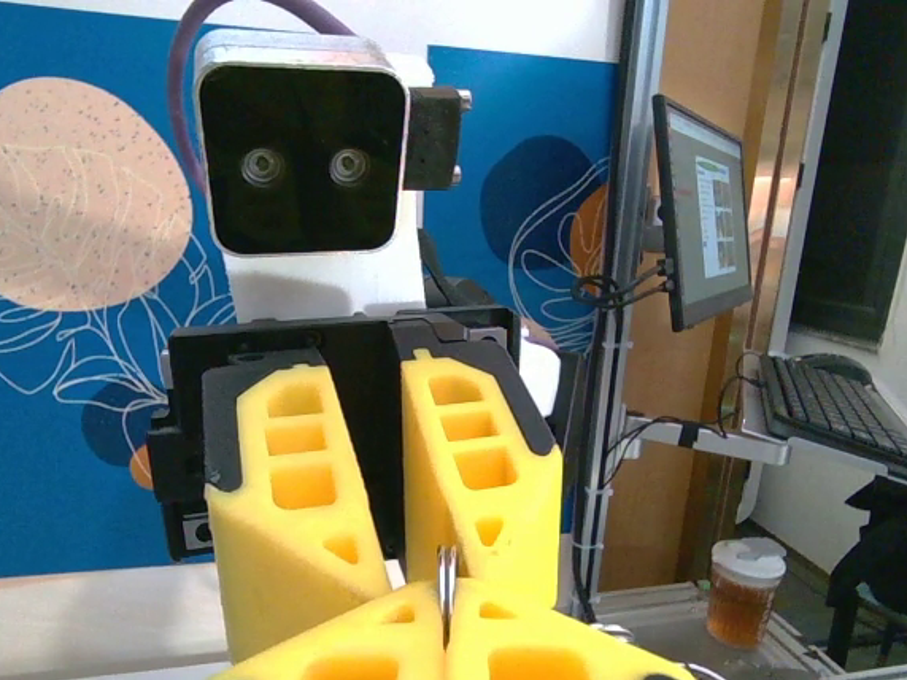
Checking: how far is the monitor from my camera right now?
27.2 inches.
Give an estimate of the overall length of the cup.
5.9 inches.
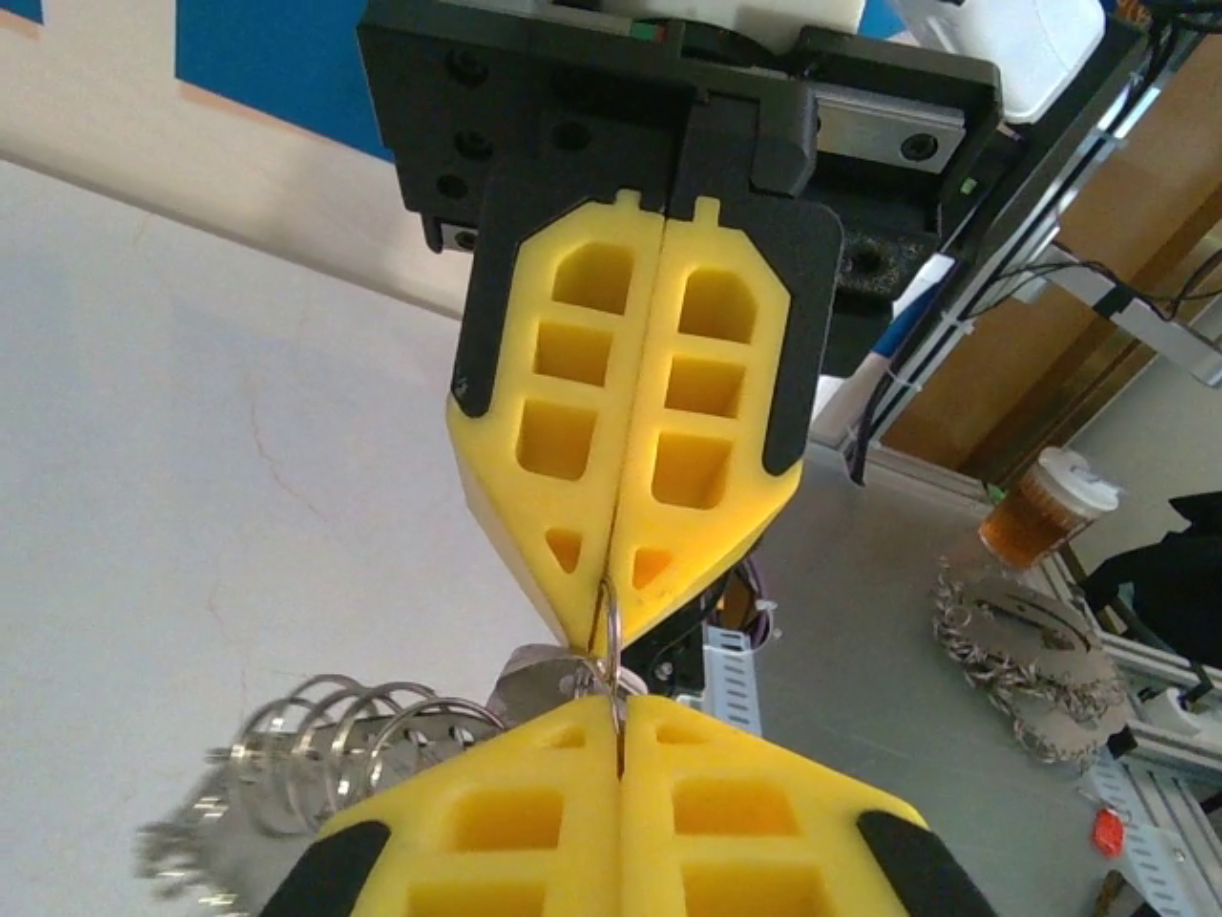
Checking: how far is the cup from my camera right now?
31.1 inches.
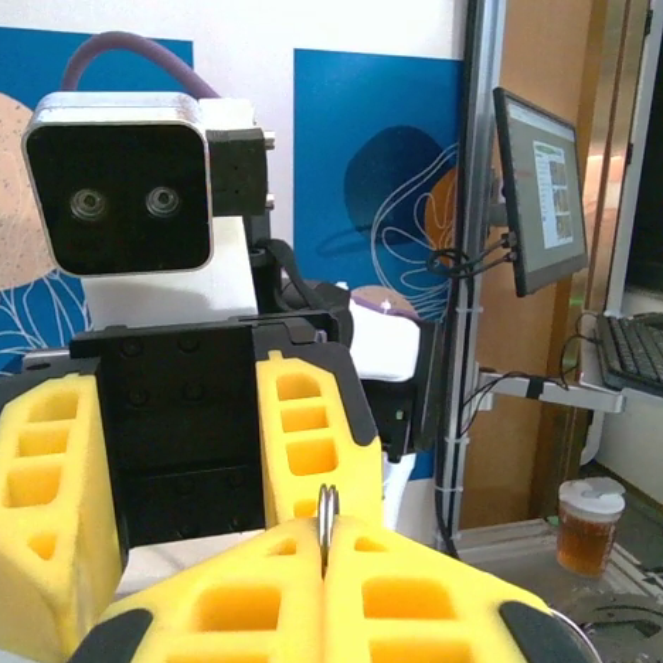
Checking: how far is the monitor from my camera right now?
27.2 inches.
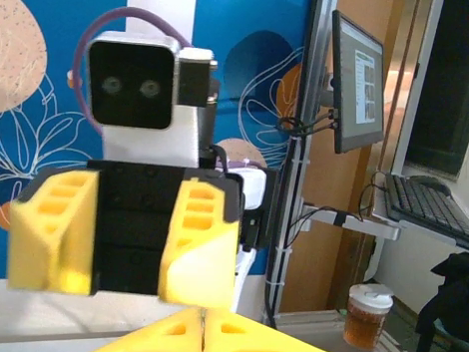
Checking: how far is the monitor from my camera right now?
28.5 inches.
